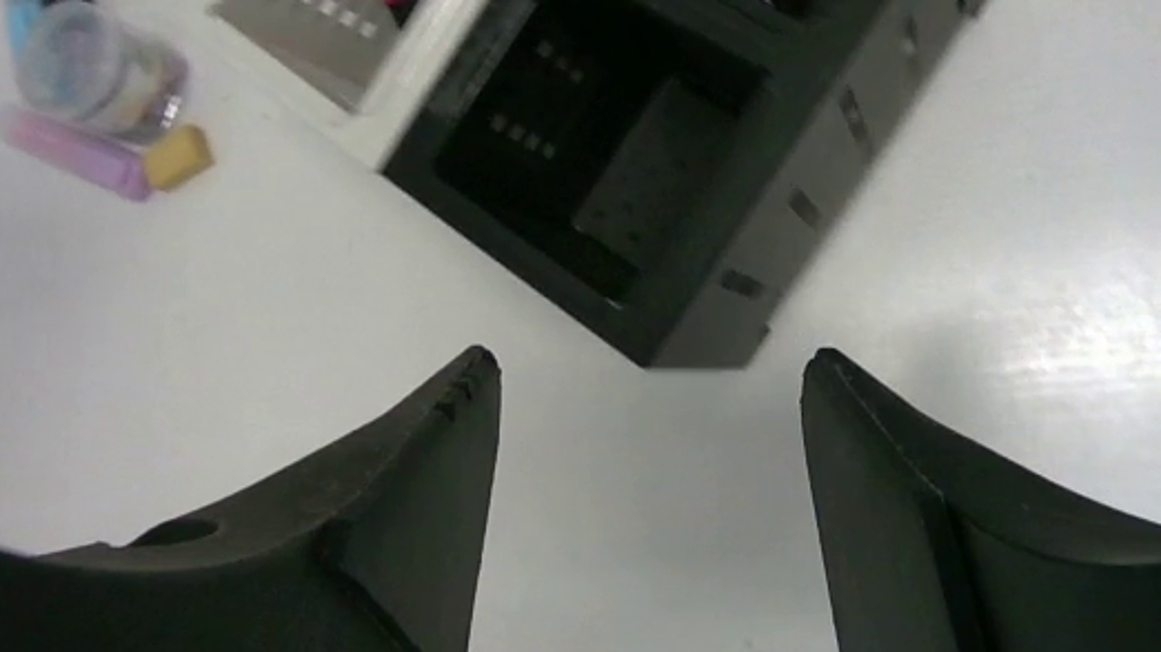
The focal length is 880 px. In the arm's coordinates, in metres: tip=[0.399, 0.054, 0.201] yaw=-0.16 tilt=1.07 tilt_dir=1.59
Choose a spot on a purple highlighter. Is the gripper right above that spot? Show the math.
Purple highlighter: pixel (101, 160)
Spot straight below the gripper: (823, 390)
Gap right in the picture ~ -0.372 m
Gap up in the picture ~ 0.125 m
Picture right, in the arm's axes = (cos(yaw), sin(yaw)) = (cos(-0.16), sin(-0.16)) = (0.987, -0.159)
Picture up, in the arm's axes = (-sin(yaw), cos(yaw)) = (0.159, 0.987)
Move = gap right * picture right + gap up * picture up = -0.372 * (0.987, -0.159) + 0.125 * (0.159, 0.987) = (-0.347, 0.183) m
Target = tip + move = (0.399, 0.054) + (-0.347, 0.183) = (0.052, 0.237) m
Distance to move = sqrt((-0.347)**2 + 0.183**2) = 0.392 m
Lined up (within 0.02 m)? 0.392 >= 0.02, so no
